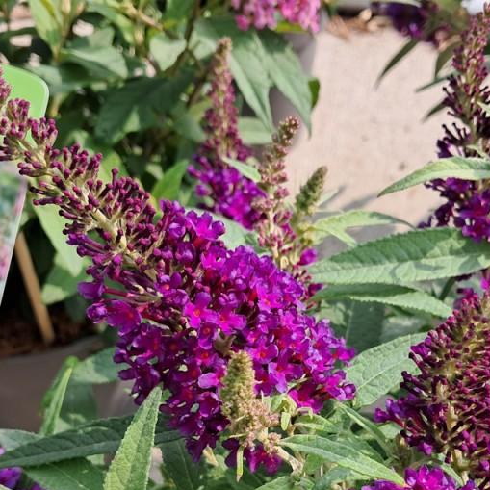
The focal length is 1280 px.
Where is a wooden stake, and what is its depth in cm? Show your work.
Pixel: (34, 290)
Opposite edges: (18, 233), (49, 344)
Span in the image = √((49 − 18)² + (344 − 233)²) = 115 px
True span ≈ 8.8 cm
Distance from the camera = focal length × true span / span in the image = 1280 × 8.8 / 115 = 97.9 cm
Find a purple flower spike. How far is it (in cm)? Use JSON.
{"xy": [471, 395], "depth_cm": 56.5}
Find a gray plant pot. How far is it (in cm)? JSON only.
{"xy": [18, 389], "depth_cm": 103.3}
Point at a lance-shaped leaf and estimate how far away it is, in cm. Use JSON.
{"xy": [130, 469], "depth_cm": 57.3}
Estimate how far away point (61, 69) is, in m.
0.97
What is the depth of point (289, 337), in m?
0.58
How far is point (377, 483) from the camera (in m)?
0.56
